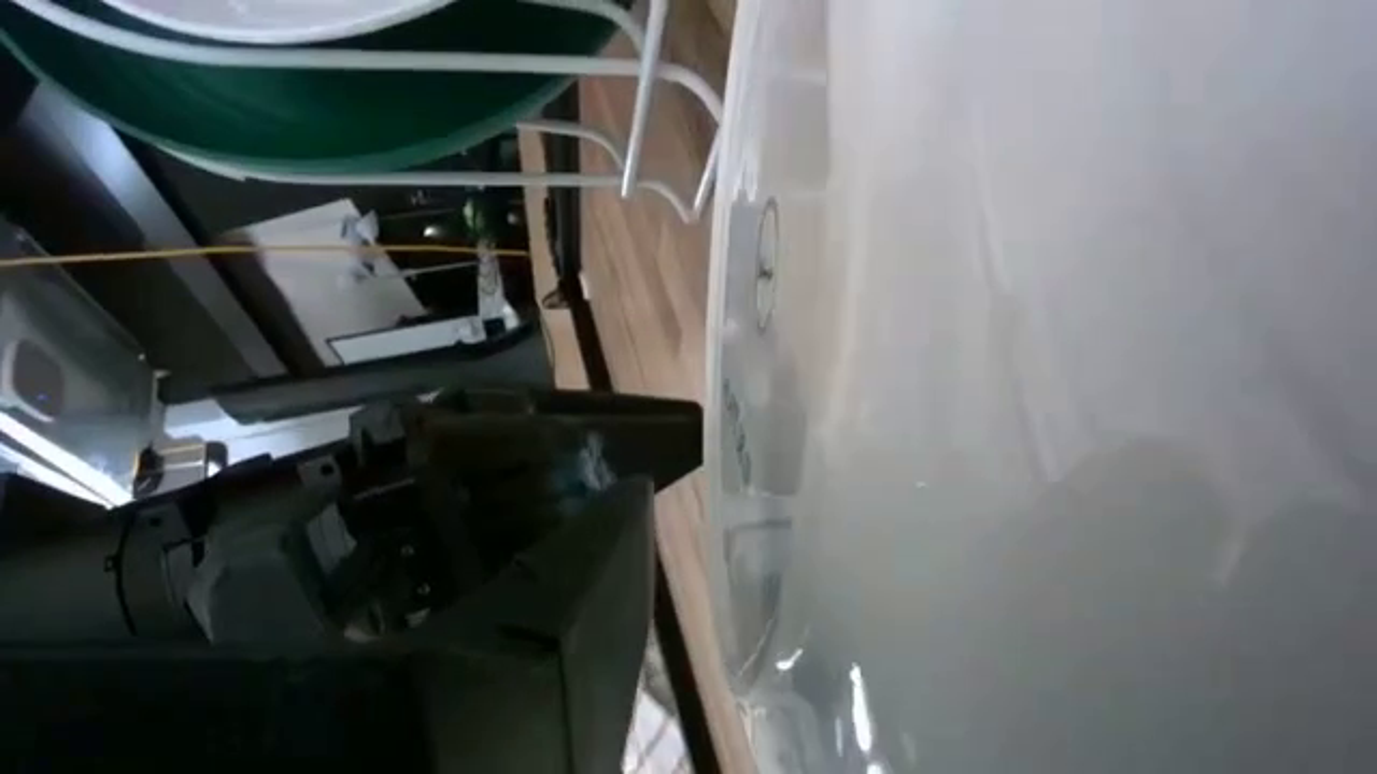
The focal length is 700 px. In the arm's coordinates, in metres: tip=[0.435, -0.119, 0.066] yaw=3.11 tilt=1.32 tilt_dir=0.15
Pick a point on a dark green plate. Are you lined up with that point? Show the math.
Dark green plate: pixel (313, 121)
Going straight down, the gripper lands at: (1048, 463)
Error right in the picture ≈ -0.214 m
Error up in the picture ≈ 0.031 m
Picture right, in the arm's axes = (cos(yaw), sin(yaw)) = (cos(3.11), sin(3.11)) = (-1.000, 0.032)
Picture up, in the arm's axes = (-sin(yaw), cos(yaw)) = (-0.032, -1.000)
Move = error right × picture right + error up × picture up = -0.214 × (-1.000, 0.032) + 0.031 × (-0.032, -1.000) = (0.213, -0.038) m
New position = tip + move = (0.435, -0.119) + (0.213, -0.038) = (0.648, -0.157) m
Distance to move = √(0.213² + (-0.038)²) = 0.216 m
Lined up (within 0.02 m)? 0.216 ≥ 0.02, so no
